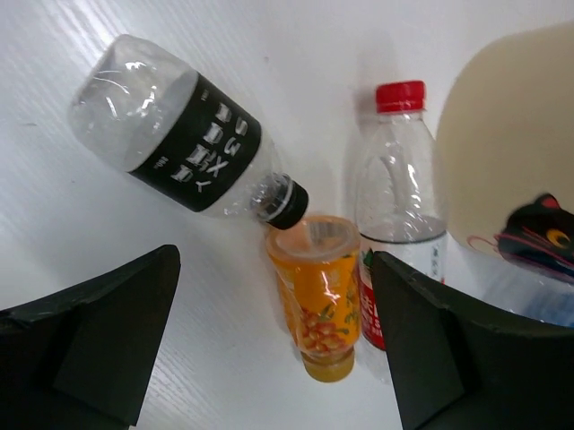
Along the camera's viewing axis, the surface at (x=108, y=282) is 10.2 cm out.
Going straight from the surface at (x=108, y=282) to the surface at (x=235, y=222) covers 14.2 cm.
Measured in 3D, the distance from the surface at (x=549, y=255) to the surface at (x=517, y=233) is 2.3 cm.
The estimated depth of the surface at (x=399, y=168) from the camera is 23.2 cm.
